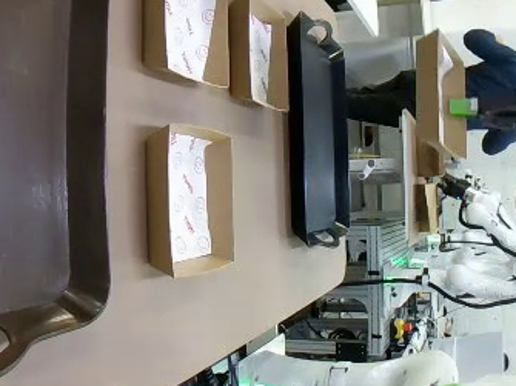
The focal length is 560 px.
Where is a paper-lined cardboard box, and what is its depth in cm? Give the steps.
Position in the image: (174, 236)
Opposite edges: (190, 126), (190, 276)
Span in pixels = 276 - 126 = 150 px
Real span ~ 15.7 cm
Depth = focal length * real span / span in pixels = 560 * 15.7 / 150 = 58.6 cm
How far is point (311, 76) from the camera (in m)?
0.96
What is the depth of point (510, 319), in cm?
461.4
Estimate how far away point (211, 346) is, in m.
0.62
